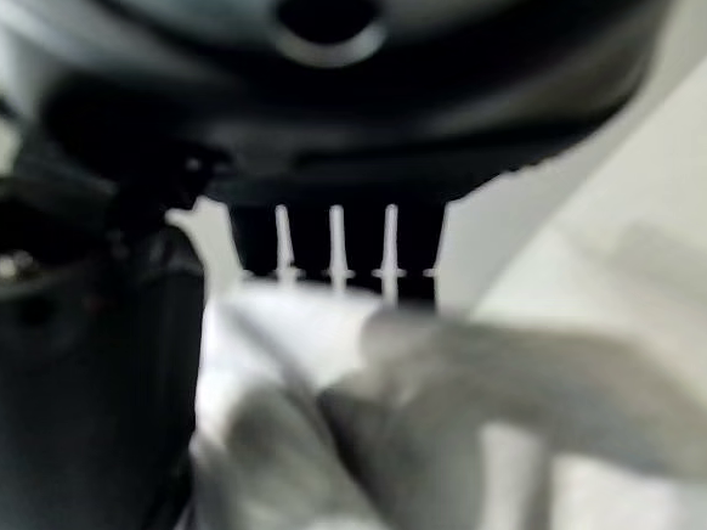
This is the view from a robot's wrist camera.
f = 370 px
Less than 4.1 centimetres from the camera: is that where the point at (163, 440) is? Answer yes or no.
no
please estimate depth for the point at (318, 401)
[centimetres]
~10.2 centimetres
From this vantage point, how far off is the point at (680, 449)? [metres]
~0.130 metres
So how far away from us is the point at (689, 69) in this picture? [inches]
~14.3 inches
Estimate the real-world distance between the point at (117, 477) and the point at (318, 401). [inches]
~2.0 inches
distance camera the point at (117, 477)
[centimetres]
~6.2 centimetres
